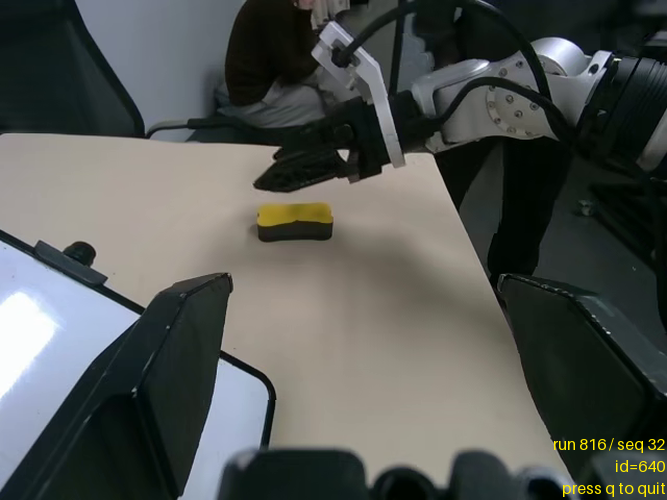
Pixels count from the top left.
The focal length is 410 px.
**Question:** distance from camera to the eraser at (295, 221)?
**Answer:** I'd say 411 mm.

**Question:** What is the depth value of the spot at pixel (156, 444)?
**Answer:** Around 63 mm.

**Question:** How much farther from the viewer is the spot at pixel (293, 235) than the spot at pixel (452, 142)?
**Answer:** I'd say 72 mm.

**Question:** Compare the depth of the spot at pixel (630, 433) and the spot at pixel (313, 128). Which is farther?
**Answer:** I think the spot at pixel (313, 128).

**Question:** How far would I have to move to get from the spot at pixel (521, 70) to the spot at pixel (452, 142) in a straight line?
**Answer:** Straight line: 75 mm.

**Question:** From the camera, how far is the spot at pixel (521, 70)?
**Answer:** About 286 mm from the camera.

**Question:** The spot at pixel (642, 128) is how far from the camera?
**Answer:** Roughly 260 mm.

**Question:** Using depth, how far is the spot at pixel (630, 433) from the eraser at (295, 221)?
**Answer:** They're about 365 mm apart.

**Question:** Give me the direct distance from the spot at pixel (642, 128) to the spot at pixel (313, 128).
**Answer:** It comes to 229 mm.

